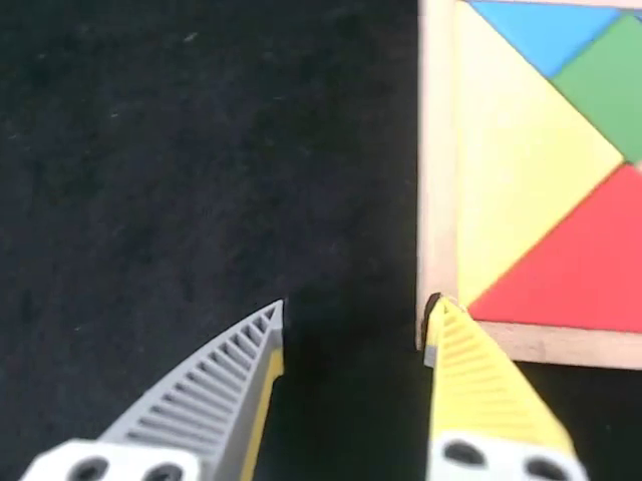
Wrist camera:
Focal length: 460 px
Looking through the camera, the surface at (441, 137) is about 14.4 centimeters away.
A string stretched from the surface at (441, 137) to the surface at (525, 286) would measure 5.2 centimeters.
The distance between the camera and the surface at (127, 231) comes out to 13.7 centimeters.
The camera sees the surface at (525, 286) at a depth of 13.8 centimeters.
